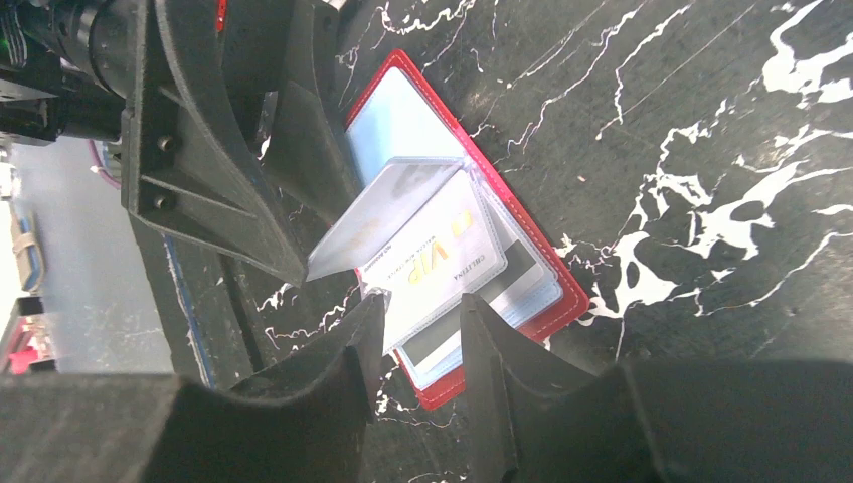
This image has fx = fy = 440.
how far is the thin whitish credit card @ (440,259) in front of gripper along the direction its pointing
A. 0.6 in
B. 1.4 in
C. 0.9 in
B. 1.4 in
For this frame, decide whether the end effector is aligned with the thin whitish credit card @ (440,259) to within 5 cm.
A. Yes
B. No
A. Yes
